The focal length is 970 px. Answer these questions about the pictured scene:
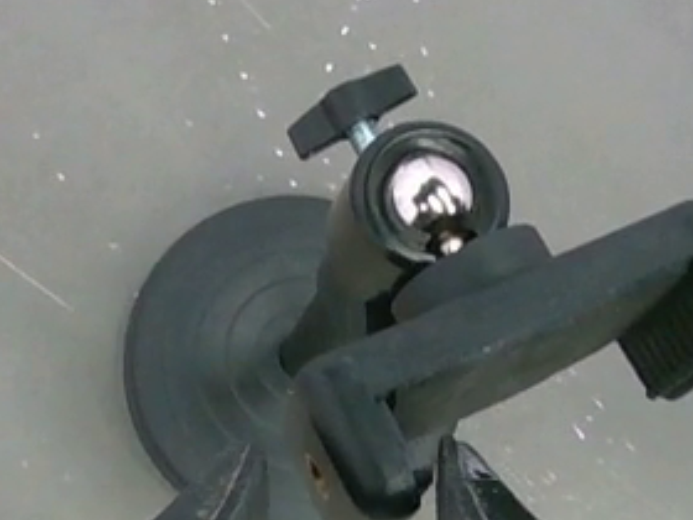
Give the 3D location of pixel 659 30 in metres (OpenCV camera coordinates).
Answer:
(0.122, -0.088, 0.384)

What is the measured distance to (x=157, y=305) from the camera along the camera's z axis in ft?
1.013

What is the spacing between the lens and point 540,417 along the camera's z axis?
335 mm

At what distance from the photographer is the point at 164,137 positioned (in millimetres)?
335

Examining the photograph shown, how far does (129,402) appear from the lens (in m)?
0.303

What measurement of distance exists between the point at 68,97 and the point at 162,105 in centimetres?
3.1

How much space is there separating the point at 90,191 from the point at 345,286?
0.176 metres

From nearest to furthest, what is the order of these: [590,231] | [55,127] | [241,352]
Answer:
1. [241,352]
2. [55,127]
3. [590,231]

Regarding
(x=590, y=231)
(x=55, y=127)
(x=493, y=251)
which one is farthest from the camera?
(x=590, y=231)

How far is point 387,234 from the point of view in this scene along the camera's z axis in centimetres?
15.6

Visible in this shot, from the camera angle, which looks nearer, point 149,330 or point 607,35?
point 149,330

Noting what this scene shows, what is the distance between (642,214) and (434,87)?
9.0cm

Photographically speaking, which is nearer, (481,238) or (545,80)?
(481,238)

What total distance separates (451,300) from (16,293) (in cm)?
21.2

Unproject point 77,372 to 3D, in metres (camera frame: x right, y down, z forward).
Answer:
(-0.087, 0.036, 0.310)

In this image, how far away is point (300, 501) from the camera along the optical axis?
304 millimetres

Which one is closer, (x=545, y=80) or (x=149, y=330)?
(x=149, y=330)

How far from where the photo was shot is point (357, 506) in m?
0.126

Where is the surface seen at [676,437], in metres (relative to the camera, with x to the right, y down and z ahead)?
(0.118, 0.064, 0.342)

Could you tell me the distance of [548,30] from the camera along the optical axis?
37.5 cm

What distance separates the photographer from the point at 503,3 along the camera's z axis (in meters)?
0.374

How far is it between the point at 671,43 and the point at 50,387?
0.265 m

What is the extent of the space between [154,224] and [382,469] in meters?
0.217
